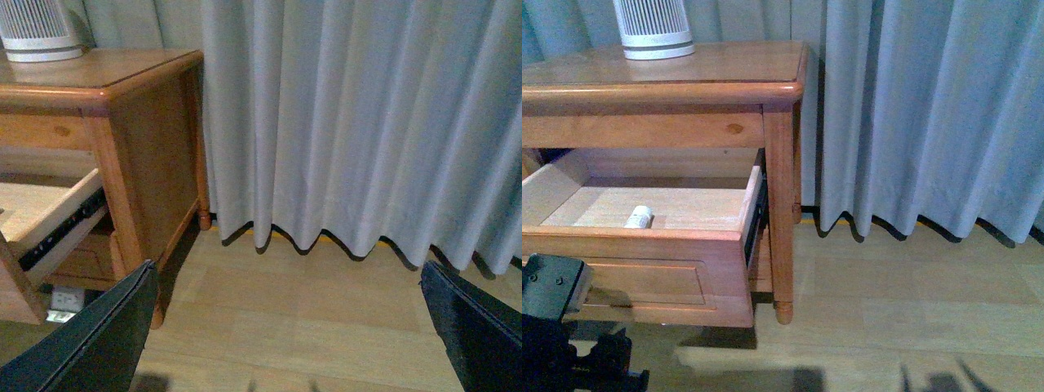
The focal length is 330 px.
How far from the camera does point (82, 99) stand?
1.347 feet

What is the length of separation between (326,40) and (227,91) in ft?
0.748

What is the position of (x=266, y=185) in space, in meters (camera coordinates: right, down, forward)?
(0.012, -0.037, 0.813)

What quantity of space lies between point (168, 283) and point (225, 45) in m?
0.582

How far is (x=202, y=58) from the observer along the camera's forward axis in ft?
2.310

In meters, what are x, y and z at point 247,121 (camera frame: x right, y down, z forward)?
(-0.033, -0.189, 0.791)

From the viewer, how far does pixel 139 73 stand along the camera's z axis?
495mm

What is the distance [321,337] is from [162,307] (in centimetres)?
37.3

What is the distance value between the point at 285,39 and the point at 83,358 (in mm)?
704

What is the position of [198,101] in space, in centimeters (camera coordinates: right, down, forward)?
(-15.0, -23.4, 77.4)

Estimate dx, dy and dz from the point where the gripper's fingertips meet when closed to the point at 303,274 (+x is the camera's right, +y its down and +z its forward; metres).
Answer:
(0.105, 0.176, 0.762)

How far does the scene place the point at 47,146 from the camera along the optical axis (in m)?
0.464

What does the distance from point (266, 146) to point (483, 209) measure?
19.90 inches

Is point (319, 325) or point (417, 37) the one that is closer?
point (417, 37)

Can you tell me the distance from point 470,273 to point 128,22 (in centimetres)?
105.0

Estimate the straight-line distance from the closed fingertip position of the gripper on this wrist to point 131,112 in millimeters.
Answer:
462

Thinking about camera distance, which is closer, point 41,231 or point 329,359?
point 41,231

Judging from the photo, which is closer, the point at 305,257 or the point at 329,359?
the point at 329,359

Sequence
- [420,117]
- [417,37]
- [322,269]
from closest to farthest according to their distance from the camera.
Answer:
[417,37]
[420,117]
[322,269]

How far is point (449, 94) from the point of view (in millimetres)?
649

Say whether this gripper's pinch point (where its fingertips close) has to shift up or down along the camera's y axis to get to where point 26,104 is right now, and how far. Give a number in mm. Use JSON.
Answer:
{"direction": "up", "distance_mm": 149}

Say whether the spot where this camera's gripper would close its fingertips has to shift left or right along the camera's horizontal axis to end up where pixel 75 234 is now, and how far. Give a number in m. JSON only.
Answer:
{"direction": "left", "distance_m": 0.276}

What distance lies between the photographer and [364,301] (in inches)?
30.81

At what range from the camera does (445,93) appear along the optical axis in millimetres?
658

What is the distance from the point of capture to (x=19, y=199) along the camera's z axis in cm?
51.6

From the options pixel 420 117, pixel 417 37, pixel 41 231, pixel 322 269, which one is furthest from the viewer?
pixel 322 269

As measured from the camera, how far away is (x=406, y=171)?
773mm
